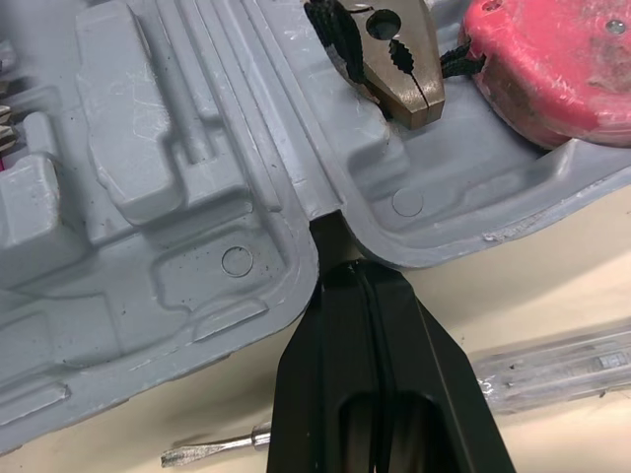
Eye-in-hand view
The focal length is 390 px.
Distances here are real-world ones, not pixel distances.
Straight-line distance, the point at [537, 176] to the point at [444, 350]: 5.3 centimetres.
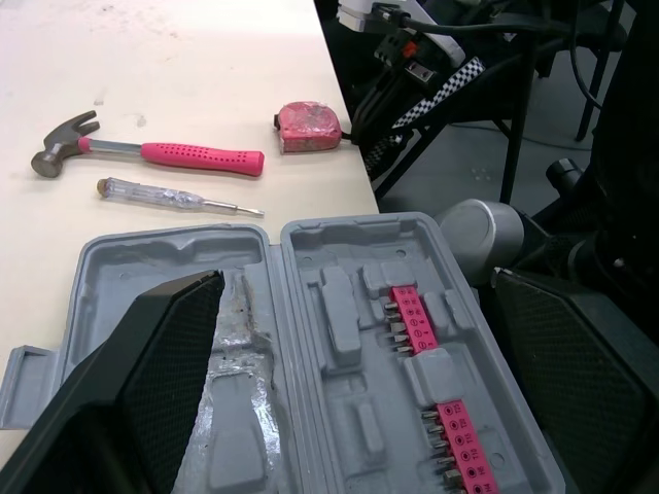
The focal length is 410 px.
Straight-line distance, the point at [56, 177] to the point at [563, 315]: 37.5 centimetres.
